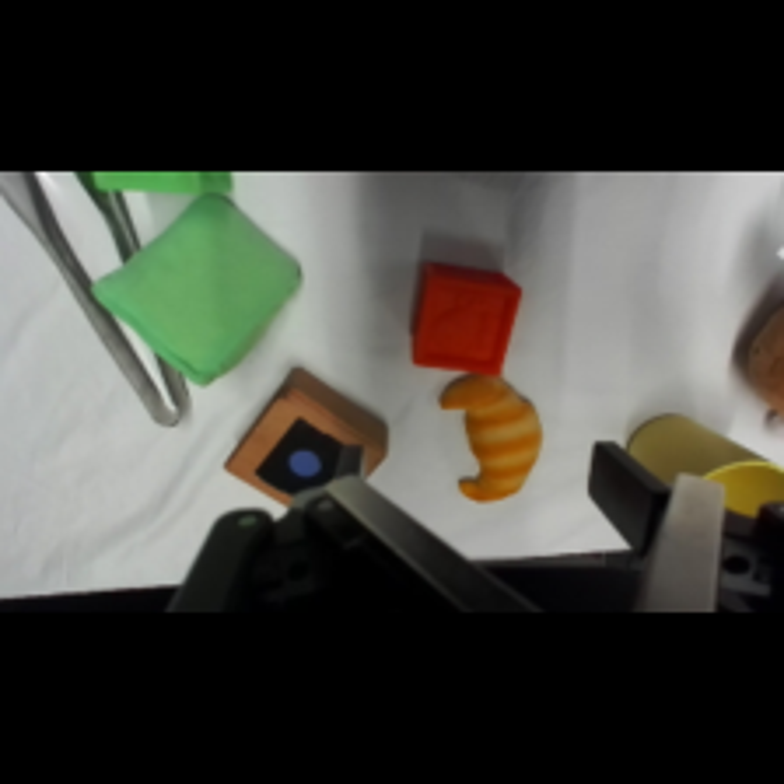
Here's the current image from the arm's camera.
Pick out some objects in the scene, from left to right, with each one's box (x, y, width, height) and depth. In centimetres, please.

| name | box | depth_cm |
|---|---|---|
| metal tongs | [0, 172, 189, 255] | 26.1 |
| green cloth | [94, 196, 207, 189] | 25.6 |
| brown wooden block | [224, 368, 164, 136] | 29.3 |
| red cube | [413, 262, 109, 112] | 25.8 |
| orange toy croissant | [441, 374, 101, 126] | 31.5 |
| yellow cup | [626, 416, 158, 102] | 30.8 |

